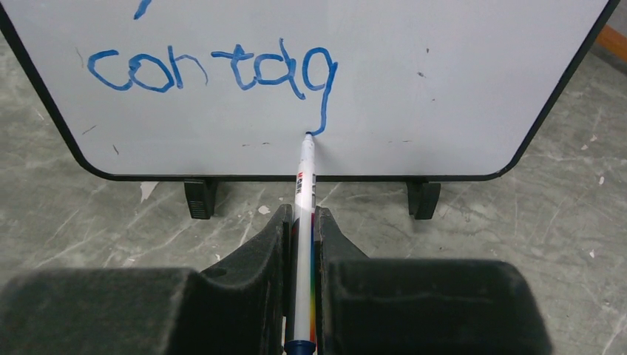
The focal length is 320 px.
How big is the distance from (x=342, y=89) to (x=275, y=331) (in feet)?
0.436

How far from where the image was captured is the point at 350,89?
180mm

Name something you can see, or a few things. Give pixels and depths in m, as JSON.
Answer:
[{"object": "board", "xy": [444, 74], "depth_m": 0.178}, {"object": "white marker", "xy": [304, 178], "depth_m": 0.162}]

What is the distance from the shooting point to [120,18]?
0.154 meters

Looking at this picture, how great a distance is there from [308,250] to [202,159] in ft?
0.383

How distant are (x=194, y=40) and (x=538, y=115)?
212 mm

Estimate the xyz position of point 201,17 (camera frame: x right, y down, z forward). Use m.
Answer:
(-0.057, -0.077, 0.154)

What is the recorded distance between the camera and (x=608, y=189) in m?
0.276

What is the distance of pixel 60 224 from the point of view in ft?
0.732

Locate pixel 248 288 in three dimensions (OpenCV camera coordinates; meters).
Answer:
(-0.013, 0.020, 0.058)

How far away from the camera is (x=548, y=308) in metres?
0.242

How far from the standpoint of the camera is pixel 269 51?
0.165 m

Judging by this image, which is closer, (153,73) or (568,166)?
(153,73)

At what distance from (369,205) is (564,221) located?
166mm

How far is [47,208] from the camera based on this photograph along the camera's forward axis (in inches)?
8.87

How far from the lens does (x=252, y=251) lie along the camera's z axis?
93mm

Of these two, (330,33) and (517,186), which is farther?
(517,186)

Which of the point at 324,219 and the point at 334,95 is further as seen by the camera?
the point at 334,95
